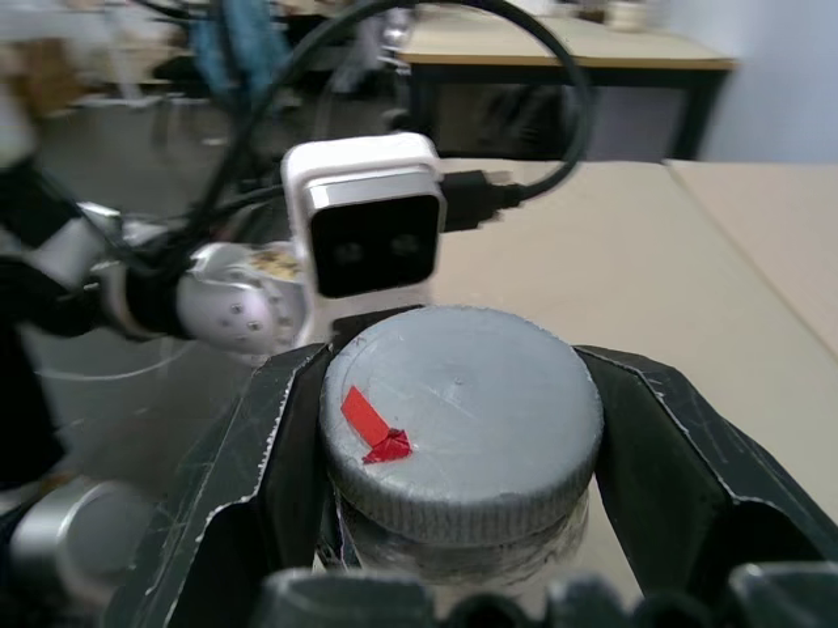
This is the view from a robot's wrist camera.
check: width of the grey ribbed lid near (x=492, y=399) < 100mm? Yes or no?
Yes

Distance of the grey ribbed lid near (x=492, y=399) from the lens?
Its depth is about 83mm.

